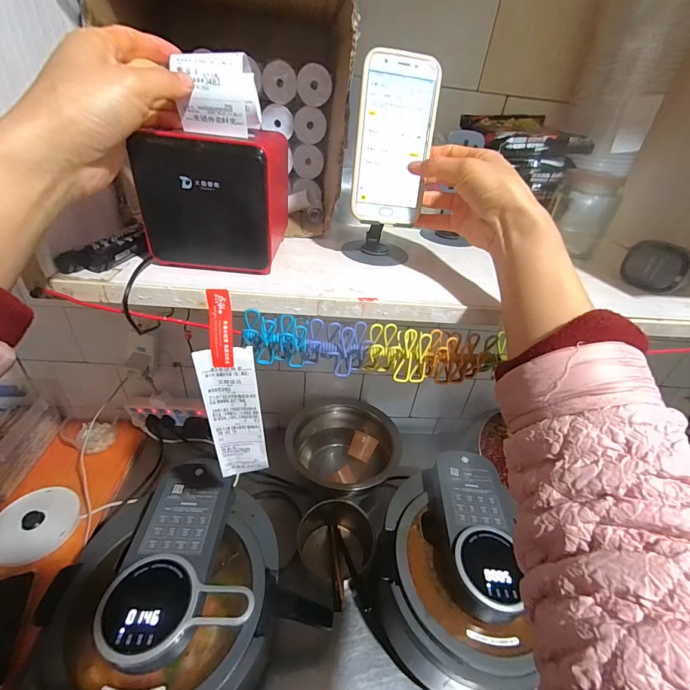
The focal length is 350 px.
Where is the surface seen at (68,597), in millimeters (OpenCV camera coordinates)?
(-389, 357, 490)

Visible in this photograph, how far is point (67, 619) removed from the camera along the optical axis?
46.2 centimetres

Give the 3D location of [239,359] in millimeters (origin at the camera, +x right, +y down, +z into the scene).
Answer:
(-102, 14, 336)

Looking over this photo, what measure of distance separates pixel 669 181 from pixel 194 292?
68.2 cm

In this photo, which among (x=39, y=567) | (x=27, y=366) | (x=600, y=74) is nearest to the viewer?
(x=600, y=74)

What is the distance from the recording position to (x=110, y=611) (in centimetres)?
43.9

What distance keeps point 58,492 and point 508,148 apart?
1.079 metres

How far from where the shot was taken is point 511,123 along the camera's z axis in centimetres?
57.5

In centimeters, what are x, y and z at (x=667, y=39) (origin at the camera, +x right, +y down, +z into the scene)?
(41.6, -39.5, 44.9)

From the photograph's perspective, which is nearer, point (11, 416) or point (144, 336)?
point (144, 336)

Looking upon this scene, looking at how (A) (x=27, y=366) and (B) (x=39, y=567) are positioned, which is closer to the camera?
(B) (x=39, y=567)

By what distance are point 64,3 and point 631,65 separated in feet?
2.200

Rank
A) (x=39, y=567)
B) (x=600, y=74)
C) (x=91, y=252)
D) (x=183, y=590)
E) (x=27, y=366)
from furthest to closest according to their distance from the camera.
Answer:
(x=27, y=366) → (x=39, y=567) → (x=600, y=74) → (x=183, y=590) → (x=91, y=252)

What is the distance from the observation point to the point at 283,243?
0.425 m

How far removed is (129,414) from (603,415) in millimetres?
982

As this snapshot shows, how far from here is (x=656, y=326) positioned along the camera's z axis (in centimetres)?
35.6

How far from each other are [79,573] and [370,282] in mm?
602

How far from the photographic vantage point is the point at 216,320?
323 mm

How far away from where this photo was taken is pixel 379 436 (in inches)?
37.94

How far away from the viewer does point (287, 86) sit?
1.484ft

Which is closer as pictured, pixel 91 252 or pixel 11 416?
pixel 91 252

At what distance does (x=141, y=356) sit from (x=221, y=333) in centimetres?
59.2

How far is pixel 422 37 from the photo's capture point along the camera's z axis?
515mm
